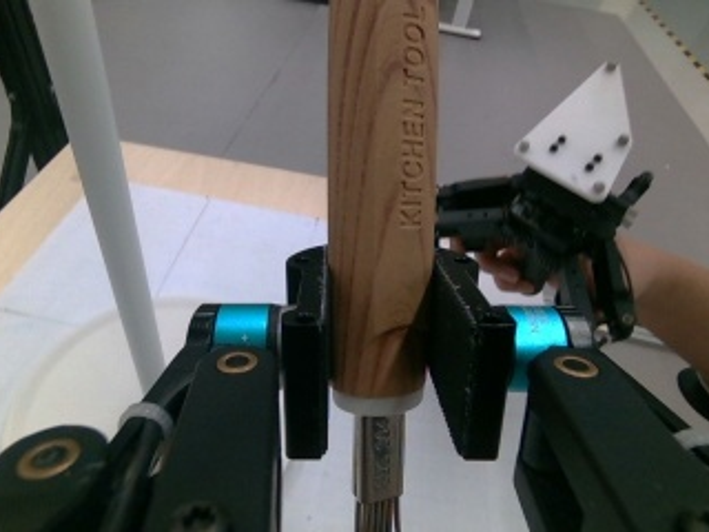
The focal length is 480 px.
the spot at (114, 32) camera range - 2.18 meters.
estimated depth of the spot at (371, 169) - 0.08 meters.
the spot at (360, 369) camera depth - 0.08 meters.
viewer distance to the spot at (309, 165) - 1.67 meters.
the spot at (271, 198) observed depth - 0.57 meters.
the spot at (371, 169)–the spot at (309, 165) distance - 1.64 meters.
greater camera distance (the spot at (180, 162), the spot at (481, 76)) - The spot at (481, 76).
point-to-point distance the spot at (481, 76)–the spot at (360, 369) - 2.59 meters.
